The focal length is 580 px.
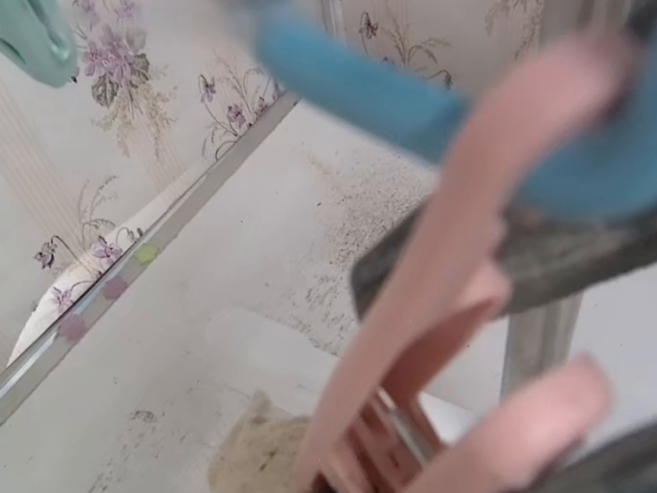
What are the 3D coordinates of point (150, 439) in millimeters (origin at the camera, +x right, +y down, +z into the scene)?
(-119, 120, 365)

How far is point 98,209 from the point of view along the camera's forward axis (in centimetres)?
49.8

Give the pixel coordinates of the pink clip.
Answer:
(393, 388)

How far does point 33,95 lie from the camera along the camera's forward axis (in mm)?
432

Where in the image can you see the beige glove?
(250, 478)

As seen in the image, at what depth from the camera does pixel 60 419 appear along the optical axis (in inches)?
15.26

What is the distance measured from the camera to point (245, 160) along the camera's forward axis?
0.56 m

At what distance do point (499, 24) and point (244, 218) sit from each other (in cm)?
28.2

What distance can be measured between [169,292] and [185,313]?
0.093 ft

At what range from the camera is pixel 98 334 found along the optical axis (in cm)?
43.7

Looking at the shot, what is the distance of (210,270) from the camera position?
1.524 feet

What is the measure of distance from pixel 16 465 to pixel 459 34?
0.52 m

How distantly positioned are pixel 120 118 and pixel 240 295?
18.4cm

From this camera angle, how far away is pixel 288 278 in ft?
1.46

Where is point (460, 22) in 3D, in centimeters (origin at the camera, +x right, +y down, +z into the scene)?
(11.8, -19.0, 58.3)

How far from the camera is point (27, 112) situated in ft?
1.41
